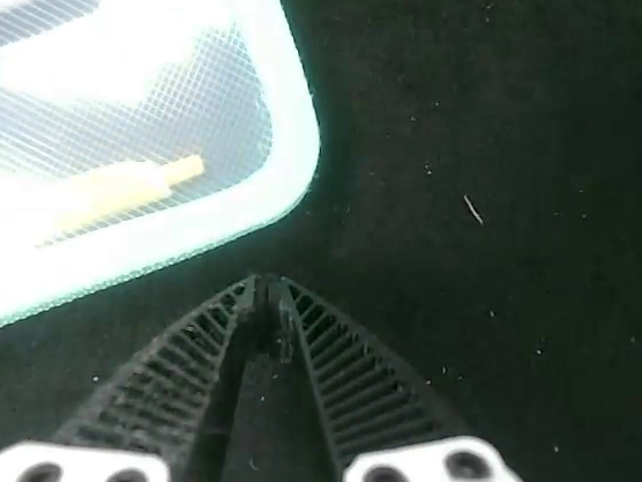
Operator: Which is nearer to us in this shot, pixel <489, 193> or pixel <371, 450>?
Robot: pixel <371, 450>
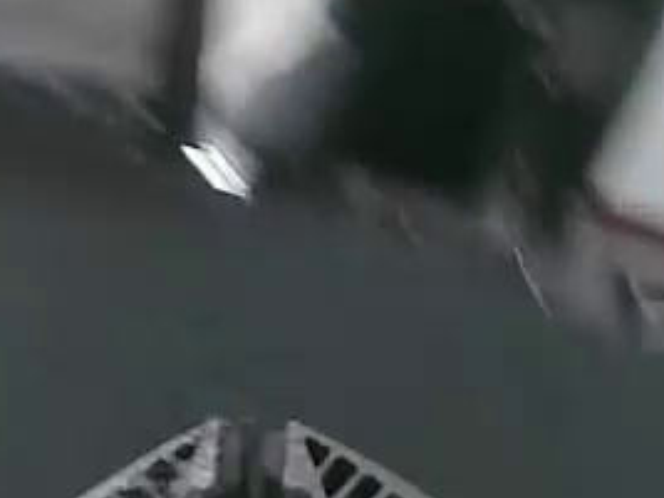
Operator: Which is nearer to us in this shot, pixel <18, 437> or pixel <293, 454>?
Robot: pixel <293, 454>
